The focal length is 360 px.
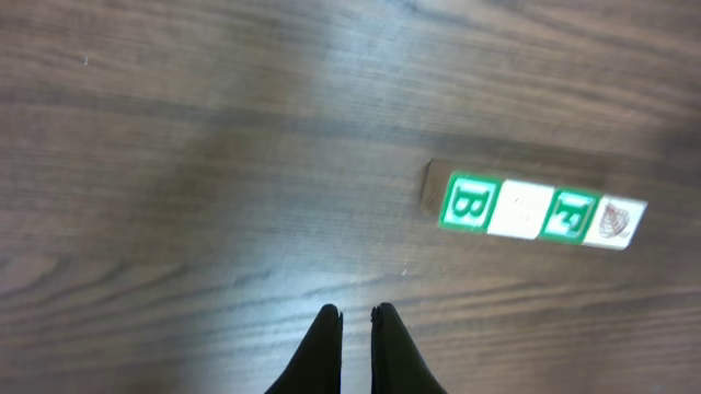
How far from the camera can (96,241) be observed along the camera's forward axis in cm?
19.2

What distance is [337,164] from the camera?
0.652ft

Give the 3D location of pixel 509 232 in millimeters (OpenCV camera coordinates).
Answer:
(86, 19, 192)

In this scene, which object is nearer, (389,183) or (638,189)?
(389,183)

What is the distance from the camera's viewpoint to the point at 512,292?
243mm

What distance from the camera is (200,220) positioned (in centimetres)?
19.7

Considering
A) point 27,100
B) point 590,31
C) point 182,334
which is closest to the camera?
point 27,100

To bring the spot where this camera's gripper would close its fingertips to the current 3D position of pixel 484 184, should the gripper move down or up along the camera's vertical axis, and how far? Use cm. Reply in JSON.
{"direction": "up", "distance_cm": 4.1}

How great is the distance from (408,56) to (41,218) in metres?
0.21

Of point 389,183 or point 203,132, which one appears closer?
point 203,132

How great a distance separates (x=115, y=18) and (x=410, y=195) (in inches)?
6.78

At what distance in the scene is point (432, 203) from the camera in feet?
0.64

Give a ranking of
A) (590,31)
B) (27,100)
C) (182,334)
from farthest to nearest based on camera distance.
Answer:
(182,334) > (590,31) > (27,100)

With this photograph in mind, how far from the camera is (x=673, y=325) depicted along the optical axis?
274mm

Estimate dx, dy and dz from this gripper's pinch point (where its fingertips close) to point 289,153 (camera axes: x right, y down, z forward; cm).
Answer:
(-3.3, -5.8, 9.8)

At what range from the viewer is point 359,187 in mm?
205

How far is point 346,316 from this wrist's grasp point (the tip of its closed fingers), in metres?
0.14

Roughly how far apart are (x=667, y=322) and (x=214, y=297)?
33.4cm

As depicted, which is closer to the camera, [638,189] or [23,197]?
[23,197]

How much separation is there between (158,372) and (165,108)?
164 mm

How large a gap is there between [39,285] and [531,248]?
295mm

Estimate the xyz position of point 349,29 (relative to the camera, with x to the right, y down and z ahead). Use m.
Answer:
(-0.001, -0.085, 0.178)

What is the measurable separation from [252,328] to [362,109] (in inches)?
5.88

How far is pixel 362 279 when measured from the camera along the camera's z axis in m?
0.22

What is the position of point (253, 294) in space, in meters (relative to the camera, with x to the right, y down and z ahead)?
(-0.060, 0.059, 0.216)

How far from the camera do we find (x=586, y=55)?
7.84 inches

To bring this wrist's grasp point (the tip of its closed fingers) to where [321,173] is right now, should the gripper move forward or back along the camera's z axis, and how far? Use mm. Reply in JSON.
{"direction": "forward", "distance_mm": 104}
